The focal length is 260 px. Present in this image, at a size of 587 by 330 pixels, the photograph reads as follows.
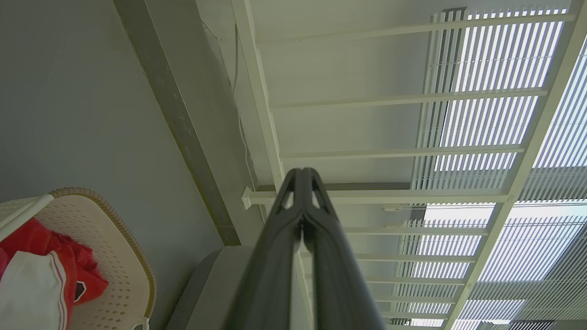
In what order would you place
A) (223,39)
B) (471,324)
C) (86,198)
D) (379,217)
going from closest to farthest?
(86,198)
(223,39)
(379,217)
(471,324)

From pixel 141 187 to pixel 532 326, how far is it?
2.372 metres

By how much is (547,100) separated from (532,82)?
13.4 cm

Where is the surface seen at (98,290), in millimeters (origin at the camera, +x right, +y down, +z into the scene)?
(-342, 220, 427)

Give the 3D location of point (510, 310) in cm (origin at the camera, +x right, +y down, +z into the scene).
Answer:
(132.2, 89.1, 148.6)

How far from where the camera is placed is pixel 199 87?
743mm

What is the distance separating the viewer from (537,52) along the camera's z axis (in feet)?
2.397

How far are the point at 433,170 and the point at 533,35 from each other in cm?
51.6

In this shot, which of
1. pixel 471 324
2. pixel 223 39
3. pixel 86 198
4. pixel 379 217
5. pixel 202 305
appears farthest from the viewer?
pixel 471 324

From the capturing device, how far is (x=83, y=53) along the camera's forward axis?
464 mm

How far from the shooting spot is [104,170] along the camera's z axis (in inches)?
19.90

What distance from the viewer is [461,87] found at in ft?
2.676

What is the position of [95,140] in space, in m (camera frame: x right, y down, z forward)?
(-0.392, -0.049, 0.488)

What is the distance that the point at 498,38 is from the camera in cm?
74.0

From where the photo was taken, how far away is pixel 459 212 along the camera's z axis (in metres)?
1.047

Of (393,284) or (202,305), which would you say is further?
(393,284)

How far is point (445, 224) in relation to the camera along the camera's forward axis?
106.9 centimetres

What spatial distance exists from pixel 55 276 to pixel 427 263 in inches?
52.23

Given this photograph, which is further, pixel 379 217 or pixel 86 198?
pixel 379 217

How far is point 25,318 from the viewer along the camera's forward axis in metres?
0.306

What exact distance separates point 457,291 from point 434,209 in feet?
1.807

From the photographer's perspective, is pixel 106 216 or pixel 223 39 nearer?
pixel 106 216

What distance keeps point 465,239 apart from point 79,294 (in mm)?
1302
